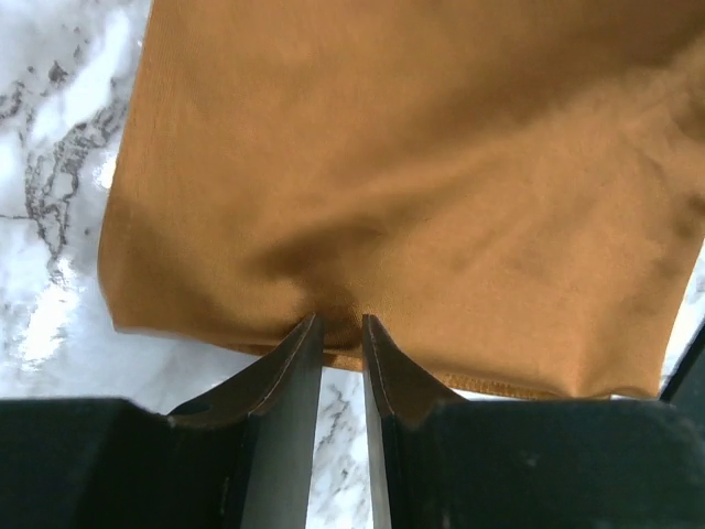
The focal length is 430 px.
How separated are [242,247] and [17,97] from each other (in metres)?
0.07

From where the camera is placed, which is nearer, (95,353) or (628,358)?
(95,353)

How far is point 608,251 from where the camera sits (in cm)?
19.4

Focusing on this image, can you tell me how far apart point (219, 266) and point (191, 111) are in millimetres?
45

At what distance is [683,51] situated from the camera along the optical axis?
6.94 inches

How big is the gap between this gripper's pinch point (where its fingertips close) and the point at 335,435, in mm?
52

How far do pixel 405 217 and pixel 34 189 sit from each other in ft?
0.36

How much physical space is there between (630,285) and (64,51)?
235 mm

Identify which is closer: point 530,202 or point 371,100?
point 371,100

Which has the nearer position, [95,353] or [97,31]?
[97,31]

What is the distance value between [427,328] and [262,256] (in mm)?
70

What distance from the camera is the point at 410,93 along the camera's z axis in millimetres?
141

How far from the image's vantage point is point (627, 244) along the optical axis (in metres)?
0.20

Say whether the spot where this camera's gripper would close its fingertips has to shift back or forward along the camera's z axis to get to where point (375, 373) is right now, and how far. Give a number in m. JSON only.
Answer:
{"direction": "back", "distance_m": 0.058}

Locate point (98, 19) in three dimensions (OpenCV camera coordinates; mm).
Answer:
(-65, -64, 109)

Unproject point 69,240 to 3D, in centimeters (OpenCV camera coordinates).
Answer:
(-8.0, -0.8, 12.0)

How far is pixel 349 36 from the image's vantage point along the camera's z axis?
0.425 ft

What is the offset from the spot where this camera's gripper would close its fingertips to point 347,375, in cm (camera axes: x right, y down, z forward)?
(0.3, 2.2, 1.6)

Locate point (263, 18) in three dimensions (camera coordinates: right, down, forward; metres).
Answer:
(-0.026, -0.070, 0.119)

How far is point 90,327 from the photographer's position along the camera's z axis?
0.13 metres

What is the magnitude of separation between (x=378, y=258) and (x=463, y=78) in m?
0.07

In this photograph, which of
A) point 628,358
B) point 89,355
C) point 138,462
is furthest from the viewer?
point 628,358

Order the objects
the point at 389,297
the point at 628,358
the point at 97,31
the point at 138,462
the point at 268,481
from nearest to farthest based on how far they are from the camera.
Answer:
the point at 138,462
the point at 268,481
the point at 97,31
the point at 389,297
the point at 628,358

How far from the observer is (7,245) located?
0.11 meters

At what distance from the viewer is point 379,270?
0.15 meters

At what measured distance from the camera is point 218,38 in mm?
117

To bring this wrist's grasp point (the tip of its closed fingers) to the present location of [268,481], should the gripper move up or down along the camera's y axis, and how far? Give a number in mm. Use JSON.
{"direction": "down", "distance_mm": 19}
